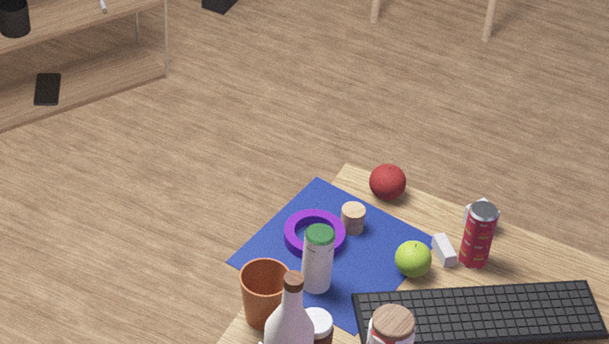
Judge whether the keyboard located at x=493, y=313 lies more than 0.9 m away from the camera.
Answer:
Yes
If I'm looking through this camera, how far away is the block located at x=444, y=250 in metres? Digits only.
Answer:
2.11
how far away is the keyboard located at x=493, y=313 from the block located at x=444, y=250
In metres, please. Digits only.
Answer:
0.16
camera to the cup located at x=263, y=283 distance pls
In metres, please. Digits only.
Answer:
2.00
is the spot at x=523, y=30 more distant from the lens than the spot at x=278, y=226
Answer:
Yes
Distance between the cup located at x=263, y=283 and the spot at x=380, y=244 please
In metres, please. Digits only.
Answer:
0.27
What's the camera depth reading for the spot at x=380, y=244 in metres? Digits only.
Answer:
2.15
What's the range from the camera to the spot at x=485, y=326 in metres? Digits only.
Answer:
2.00
